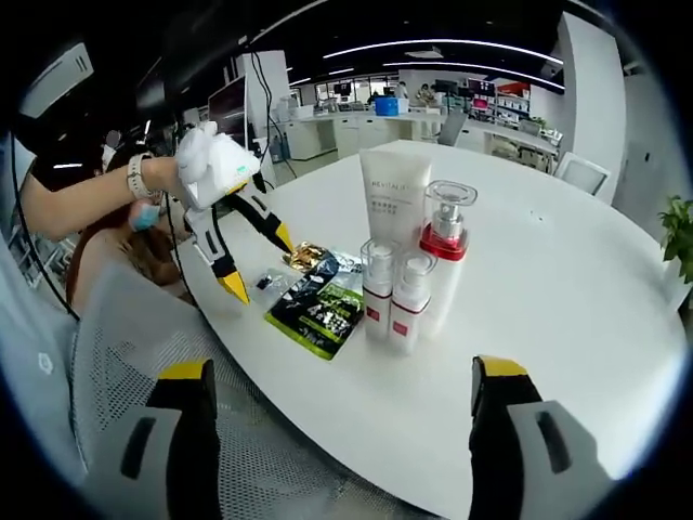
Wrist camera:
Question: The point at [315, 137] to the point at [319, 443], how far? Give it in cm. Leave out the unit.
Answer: 380.3

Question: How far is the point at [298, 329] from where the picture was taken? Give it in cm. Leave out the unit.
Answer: 26.1

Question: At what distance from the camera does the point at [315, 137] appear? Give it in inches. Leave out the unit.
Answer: 128.8

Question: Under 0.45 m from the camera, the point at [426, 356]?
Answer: Yep.

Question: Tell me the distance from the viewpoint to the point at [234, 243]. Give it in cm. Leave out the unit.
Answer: 43.6

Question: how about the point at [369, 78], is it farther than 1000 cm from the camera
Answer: Nope.

